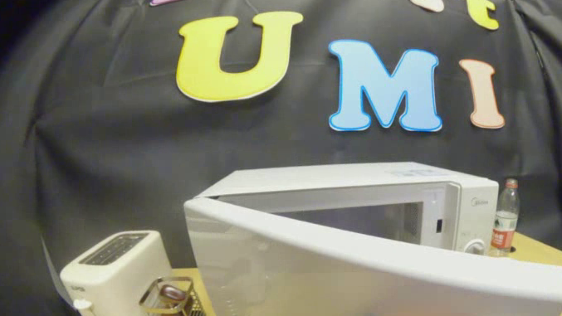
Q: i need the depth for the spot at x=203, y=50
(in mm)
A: 681 mm
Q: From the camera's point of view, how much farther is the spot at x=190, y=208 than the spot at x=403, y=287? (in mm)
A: 178 mm
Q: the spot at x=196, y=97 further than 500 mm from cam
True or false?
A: true
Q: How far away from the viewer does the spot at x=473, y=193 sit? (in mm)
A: 295 mm
